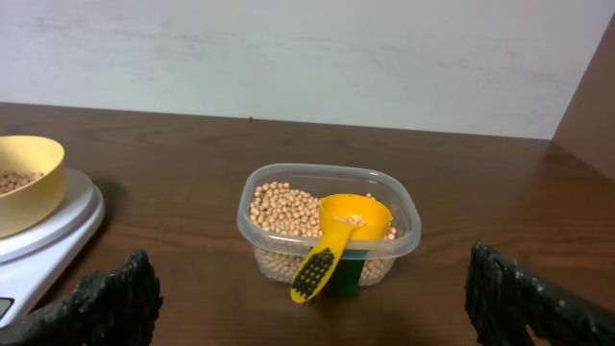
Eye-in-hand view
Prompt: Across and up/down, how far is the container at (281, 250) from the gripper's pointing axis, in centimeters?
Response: 1.9 centimeters to the left, 8.2 centimeters down.

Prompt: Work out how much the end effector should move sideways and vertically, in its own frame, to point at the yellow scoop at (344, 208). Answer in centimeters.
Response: 3.8 centimeters to the right, 9.1 centimeters down.

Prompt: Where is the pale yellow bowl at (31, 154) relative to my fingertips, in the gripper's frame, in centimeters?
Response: 27.4 centimeters to the left, 4.1 centimeters down, 21.4 centimeters forward.

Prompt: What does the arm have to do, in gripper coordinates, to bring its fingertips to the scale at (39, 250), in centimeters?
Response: 22.9 centimeters to the left, 10.1 centimeters down, 14.0 centimeters forward.

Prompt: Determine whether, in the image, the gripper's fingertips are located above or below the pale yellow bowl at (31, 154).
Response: Below.

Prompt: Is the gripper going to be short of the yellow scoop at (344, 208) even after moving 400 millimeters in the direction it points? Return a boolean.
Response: False

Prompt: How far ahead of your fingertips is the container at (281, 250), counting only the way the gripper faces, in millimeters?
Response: 119 millimeters.

